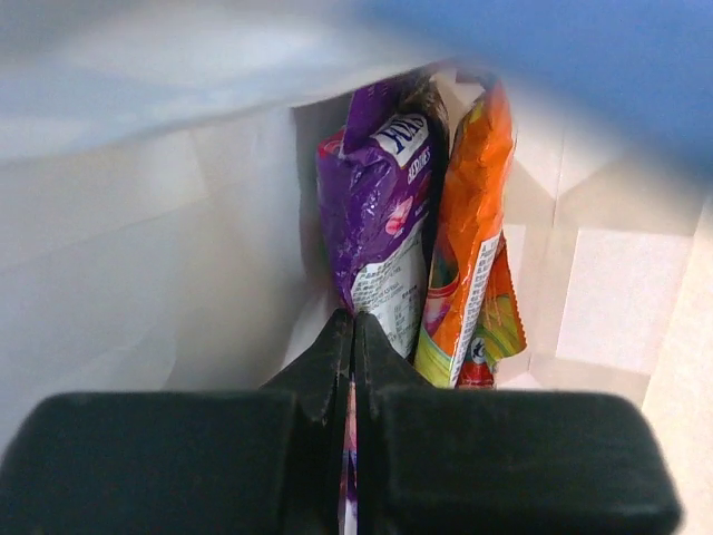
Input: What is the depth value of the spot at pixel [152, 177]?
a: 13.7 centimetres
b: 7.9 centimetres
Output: b
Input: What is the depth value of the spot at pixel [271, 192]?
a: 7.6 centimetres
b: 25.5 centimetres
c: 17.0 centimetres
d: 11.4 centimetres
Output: d
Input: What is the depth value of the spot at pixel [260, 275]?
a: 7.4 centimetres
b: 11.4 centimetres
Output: b
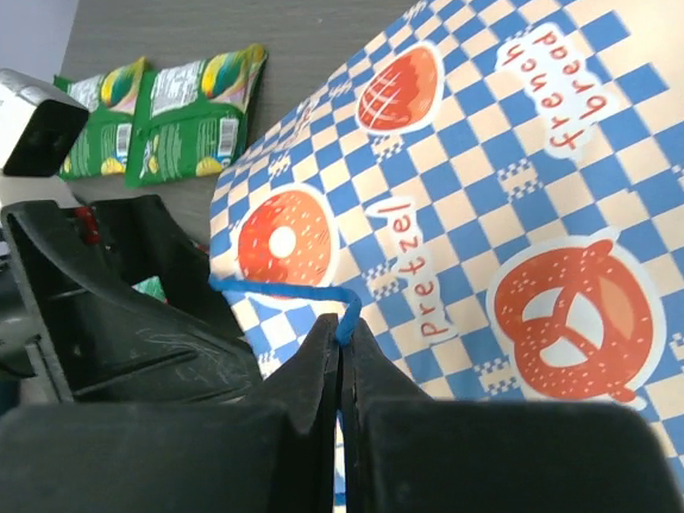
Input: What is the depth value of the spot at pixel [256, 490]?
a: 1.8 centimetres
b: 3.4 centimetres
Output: b
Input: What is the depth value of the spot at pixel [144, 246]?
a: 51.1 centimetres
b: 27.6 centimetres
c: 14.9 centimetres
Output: b
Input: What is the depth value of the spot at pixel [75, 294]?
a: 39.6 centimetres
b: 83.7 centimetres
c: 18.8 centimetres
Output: c
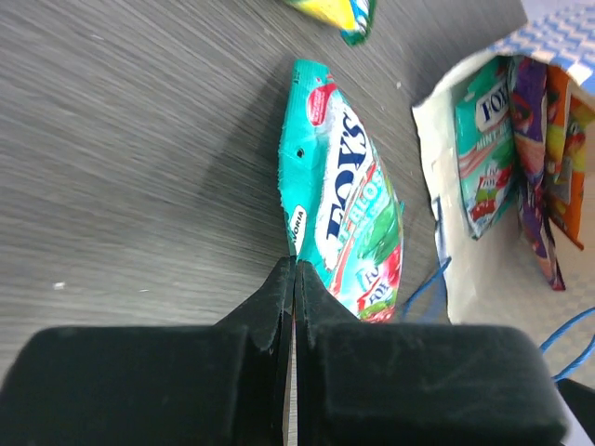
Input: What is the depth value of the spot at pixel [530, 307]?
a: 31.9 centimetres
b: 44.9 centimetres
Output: b
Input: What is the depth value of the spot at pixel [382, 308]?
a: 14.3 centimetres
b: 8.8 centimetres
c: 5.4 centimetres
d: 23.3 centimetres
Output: d
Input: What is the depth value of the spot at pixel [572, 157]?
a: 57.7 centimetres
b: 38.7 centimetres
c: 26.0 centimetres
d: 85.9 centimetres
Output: b
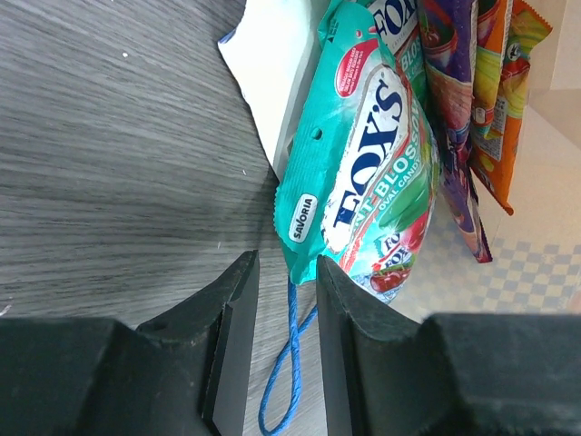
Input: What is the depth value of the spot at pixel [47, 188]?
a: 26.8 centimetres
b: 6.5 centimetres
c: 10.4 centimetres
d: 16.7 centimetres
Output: c
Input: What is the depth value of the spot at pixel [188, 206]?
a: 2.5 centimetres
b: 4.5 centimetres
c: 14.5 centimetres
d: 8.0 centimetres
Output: c
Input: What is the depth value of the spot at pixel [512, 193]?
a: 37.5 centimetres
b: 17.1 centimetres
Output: a
